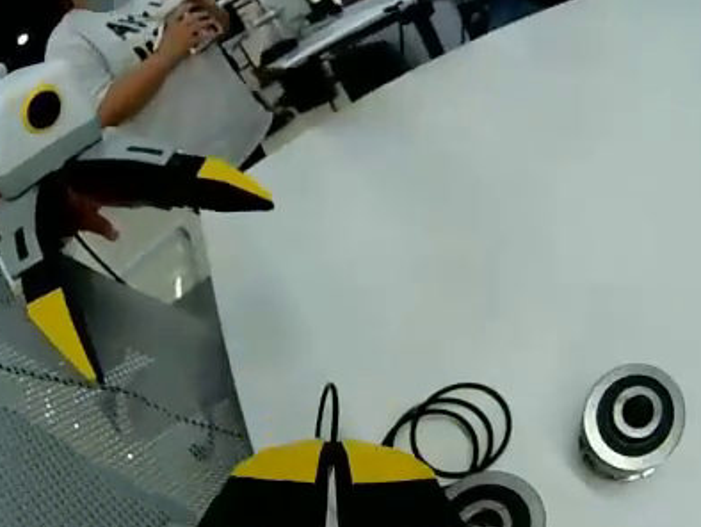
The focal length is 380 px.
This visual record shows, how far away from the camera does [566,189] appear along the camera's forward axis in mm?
215

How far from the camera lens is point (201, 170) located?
0.197m

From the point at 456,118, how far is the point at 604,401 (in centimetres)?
31.8

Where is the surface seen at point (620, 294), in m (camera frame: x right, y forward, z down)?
(0.131, 0.149, 0.016)

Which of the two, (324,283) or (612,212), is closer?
(612,212)

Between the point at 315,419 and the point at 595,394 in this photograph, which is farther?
the point at 315,419

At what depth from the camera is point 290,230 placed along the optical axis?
323mm

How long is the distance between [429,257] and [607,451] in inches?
6.10

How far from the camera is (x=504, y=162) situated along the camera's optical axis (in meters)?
0.264

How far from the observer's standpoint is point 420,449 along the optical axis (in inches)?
5.67

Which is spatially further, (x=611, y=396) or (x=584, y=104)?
(x=584, y=104)

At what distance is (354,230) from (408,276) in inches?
2.92

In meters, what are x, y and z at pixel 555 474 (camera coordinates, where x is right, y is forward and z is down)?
(0.078, 0.111, 0.080)

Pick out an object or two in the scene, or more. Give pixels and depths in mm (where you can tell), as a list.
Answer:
- thin black rubber ring [330, 410]
- metal wheel [632, 419]: 95 mm

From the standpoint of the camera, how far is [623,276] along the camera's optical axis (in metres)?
0.154

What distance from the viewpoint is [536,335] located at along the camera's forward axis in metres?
0.158

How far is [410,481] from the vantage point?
7.9 cm

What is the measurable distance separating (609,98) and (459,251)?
235mm
